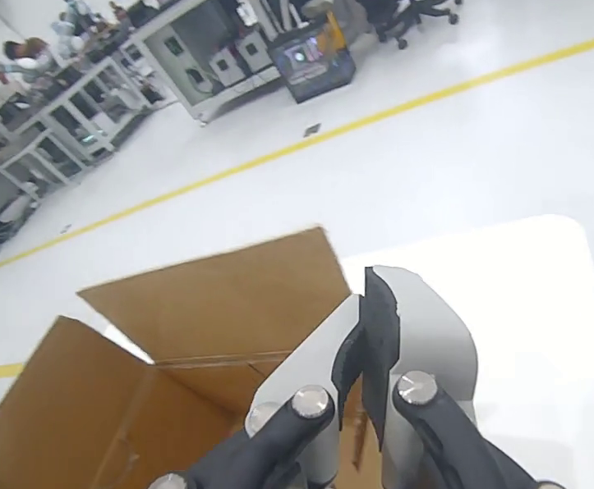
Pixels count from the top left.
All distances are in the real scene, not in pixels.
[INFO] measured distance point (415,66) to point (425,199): 1340 mm
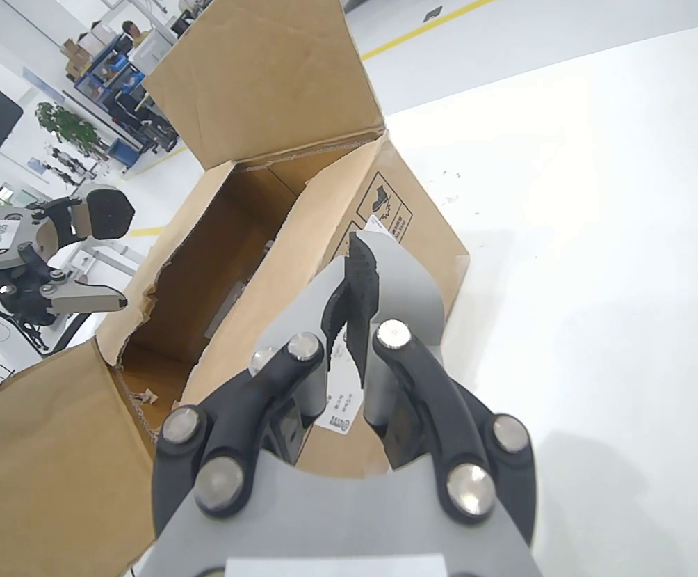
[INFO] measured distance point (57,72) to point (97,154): 1230 mm
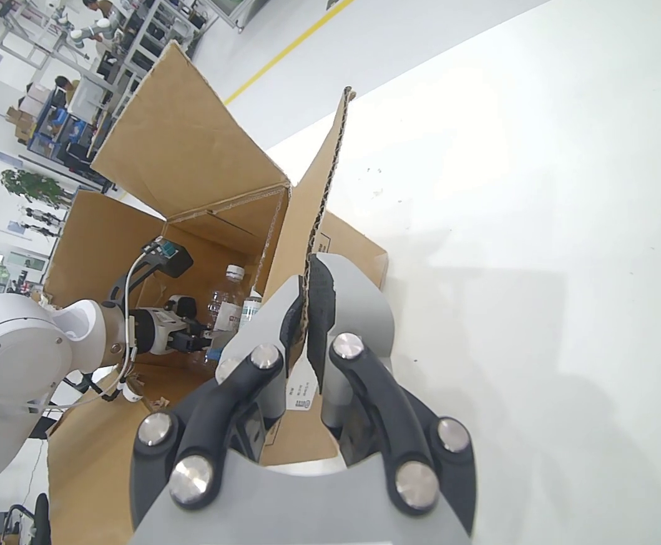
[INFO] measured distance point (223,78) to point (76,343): 3531 mm
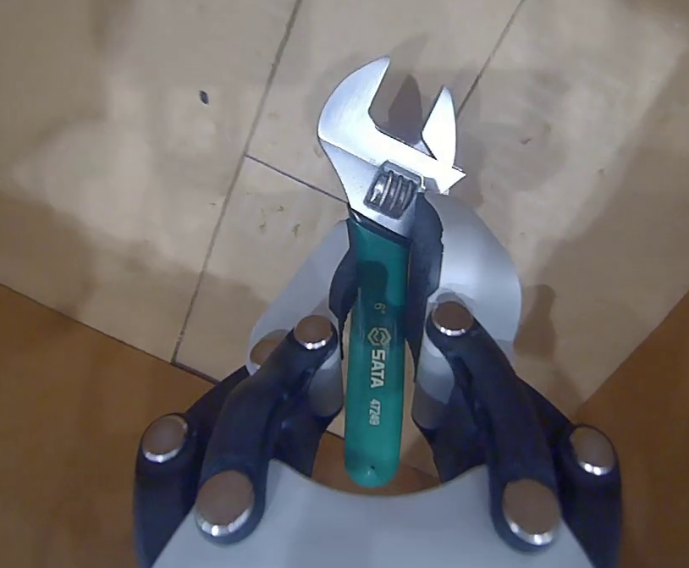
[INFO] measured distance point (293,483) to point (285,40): 118 mm
